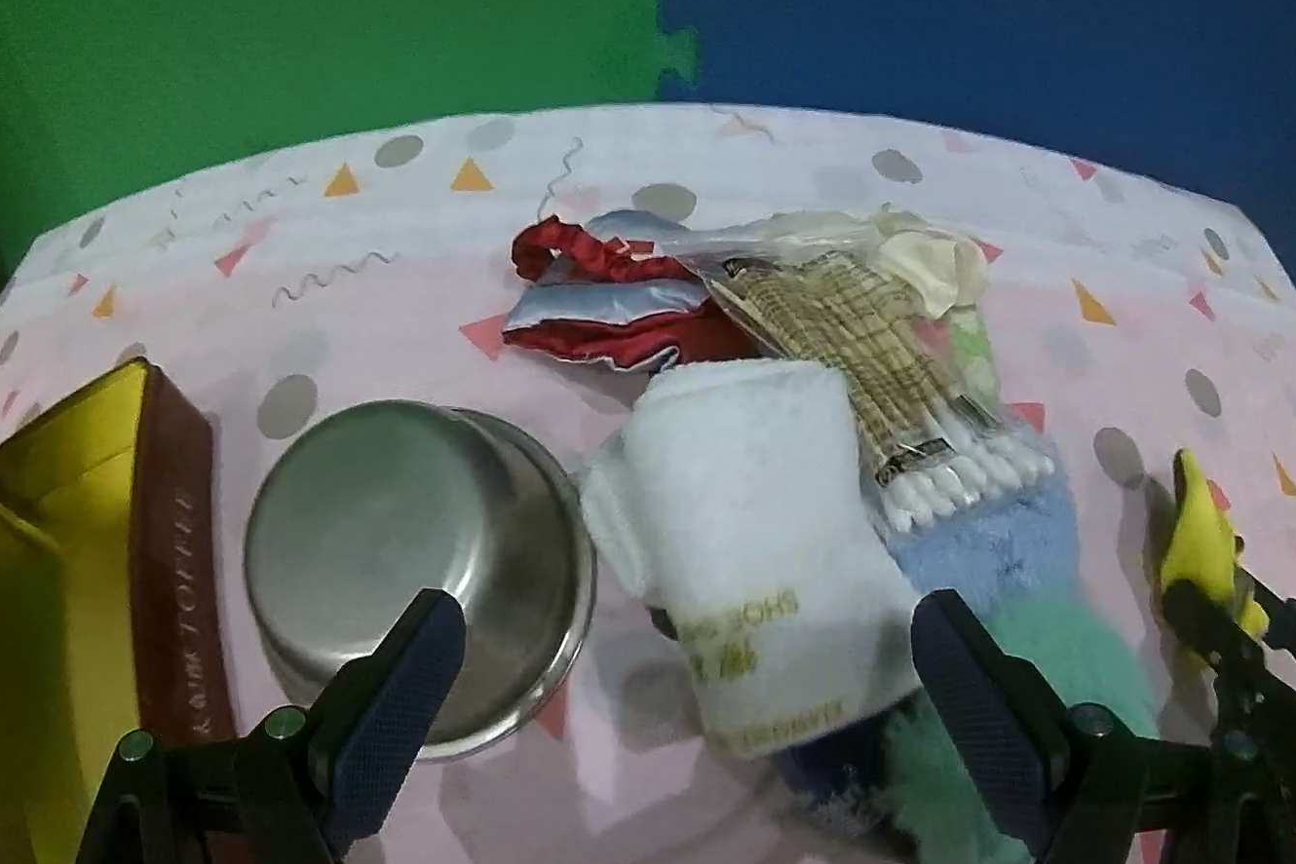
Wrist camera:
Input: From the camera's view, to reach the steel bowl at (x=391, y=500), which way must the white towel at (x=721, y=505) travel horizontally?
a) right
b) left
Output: b
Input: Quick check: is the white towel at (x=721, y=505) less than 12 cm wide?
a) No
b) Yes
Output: b
